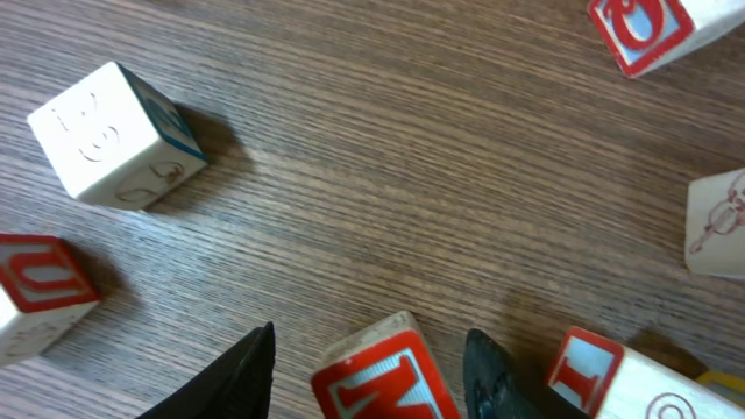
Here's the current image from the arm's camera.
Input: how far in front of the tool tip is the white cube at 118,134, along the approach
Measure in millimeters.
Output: 31
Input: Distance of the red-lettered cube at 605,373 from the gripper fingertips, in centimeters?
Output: 5.9
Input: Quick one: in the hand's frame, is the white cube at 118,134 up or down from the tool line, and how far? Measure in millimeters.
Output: up by 47
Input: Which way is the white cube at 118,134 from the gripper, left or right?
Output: left
